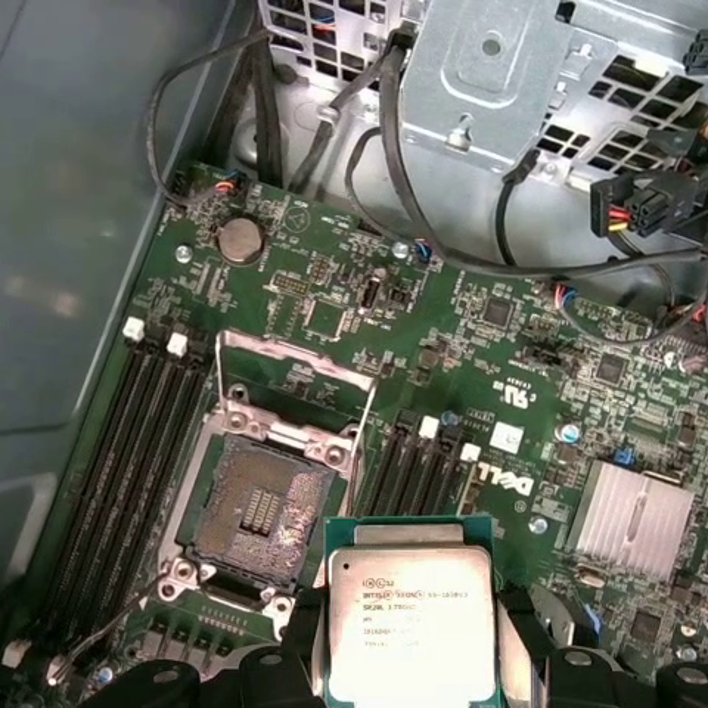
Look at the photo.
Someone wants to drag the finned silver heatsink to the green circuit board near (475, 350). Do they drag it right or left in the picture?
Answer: left
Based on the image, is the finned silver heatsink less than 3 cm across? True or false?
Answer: false
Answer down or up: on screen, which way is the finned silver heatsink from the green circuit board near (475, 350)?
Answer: down
